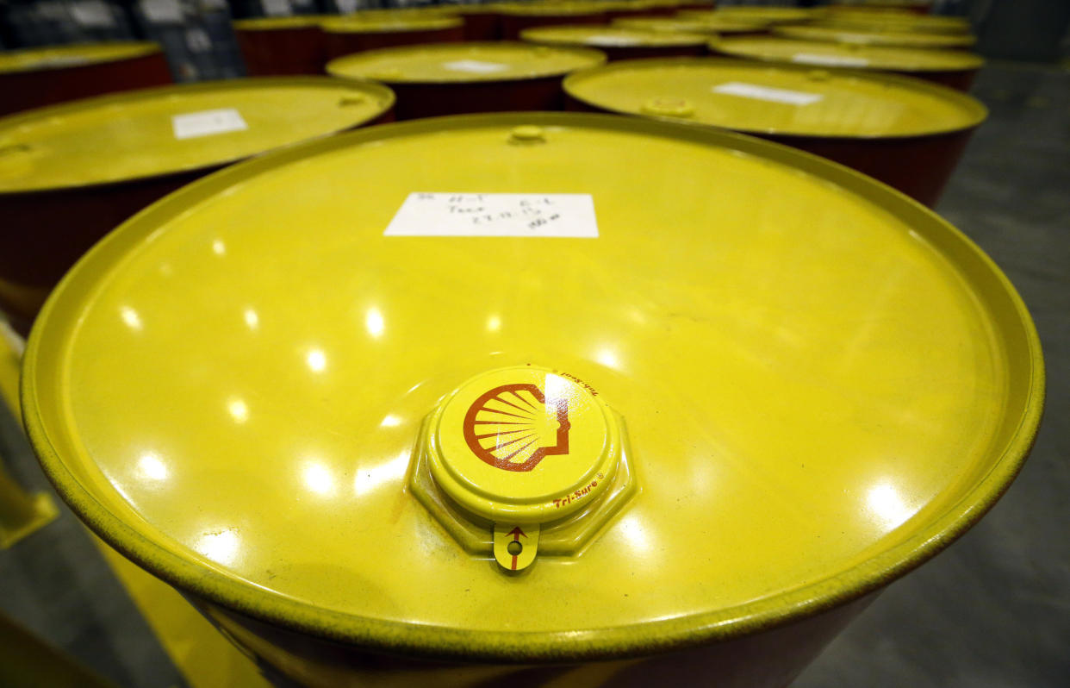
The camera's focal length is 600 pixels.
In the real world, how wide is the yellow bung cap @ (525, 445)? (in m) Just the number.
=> 0.08
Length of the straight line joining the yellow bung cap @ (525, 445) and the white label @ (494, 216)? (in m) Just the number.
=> 0.25
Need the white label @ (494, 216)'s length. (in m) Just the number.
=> 0.15
